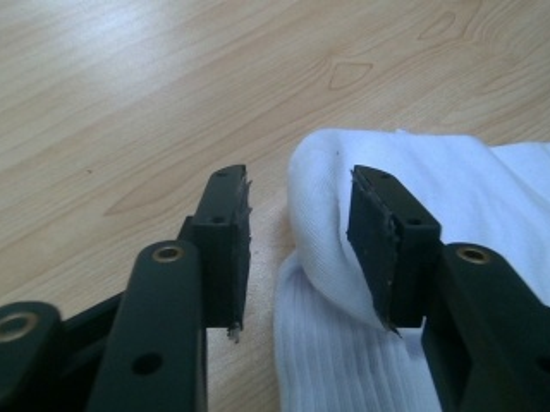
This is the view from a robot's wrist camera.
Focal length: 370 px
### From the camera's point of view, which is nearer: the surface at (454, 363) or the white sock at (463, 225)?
the surface at (454, 363)

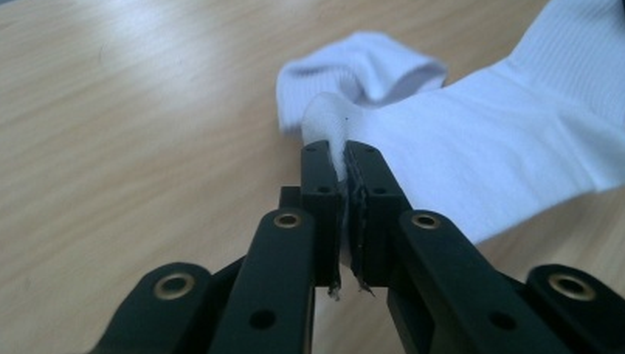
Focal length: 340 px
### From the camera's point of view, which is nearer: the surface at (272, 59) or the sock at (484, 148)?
the sock at (484, 148)

